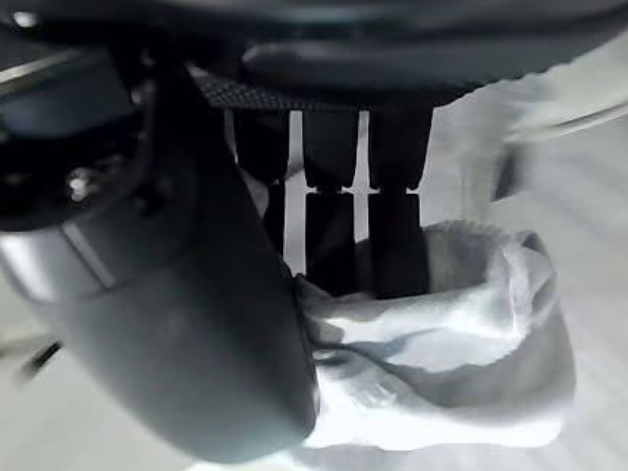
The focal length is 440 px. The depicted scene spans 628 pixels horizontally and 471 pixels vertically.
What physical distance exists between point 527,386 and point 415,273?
0.109ft

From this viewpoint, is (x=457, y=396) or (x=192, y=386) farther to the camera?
(x=457, y=396)

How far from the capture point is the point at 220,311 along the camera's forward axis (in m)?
0.069

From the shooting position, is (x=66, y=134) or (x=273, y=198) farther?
(x=273, y=198)

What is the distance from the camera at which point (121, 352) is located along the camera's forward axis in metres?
0.067

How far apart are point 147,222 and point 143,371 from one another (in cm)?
2.6

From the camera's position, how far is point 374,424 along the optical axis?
9.5 centimetres

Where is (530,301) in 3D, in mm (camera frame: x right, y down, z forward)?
(44, 13, 97)

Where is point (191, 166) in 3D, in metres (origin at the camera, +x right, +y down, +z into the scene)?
(-0.018, -0.010, 0.062)

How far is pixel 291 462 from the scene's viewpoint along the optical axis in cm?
11.0

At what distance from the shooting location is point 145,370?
70 mm

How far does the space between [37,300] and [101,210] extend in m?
0.018

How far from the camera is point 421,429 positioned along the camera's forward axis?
97 millimetres

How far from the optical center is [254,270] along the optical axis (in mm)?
73

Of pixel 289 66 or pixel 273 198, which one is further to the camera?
pixel 273 198

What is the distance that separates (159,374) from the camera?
0.231ft

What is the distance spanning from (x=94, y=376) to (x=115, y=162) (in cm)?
3.7

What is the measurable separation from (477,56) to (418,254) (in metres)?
0.054

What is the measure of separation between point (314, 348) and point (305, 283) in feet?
0.045

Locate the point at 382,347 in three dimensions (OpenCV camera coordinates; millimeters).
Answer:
(14, 23, 97)

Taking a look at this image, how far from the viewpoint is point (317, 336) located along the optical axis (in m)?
0.094
